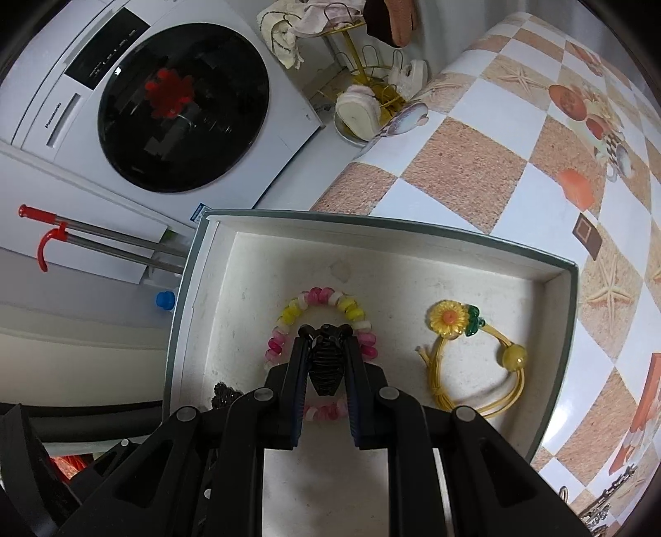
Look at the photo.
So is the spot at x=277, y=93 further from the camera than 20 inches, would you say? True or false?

True

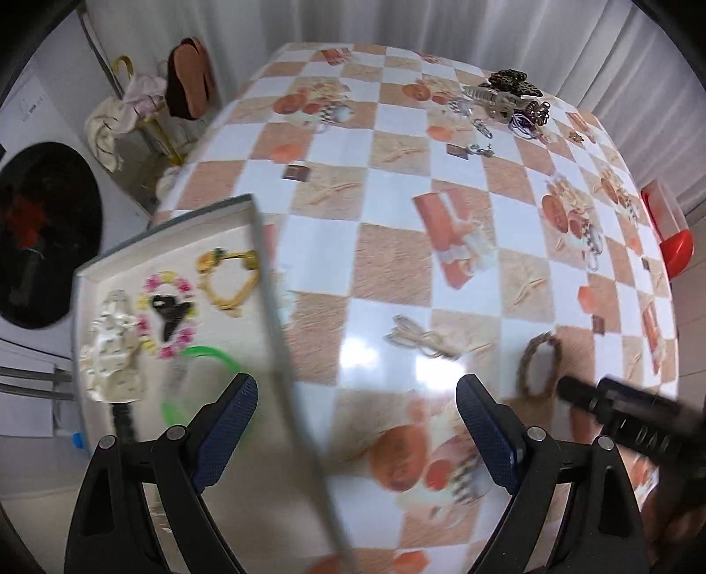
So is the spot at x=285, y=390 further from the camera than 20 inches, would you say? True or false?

False

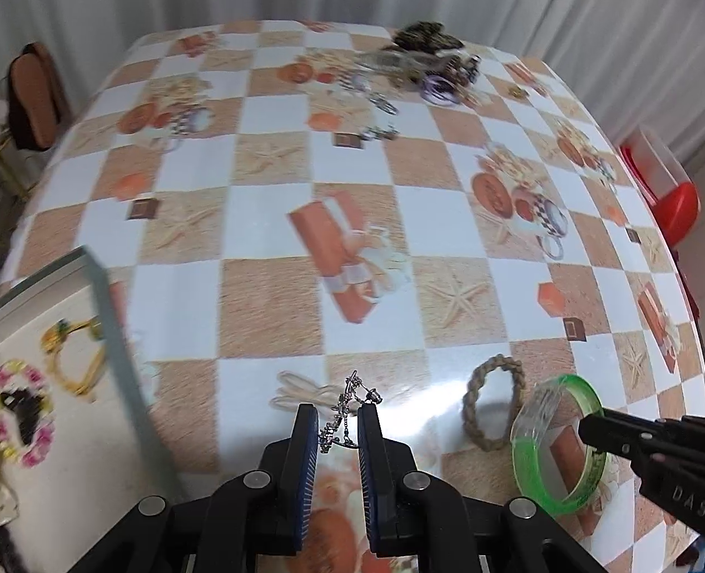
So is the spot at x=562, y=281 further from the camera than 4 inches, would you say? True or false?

True

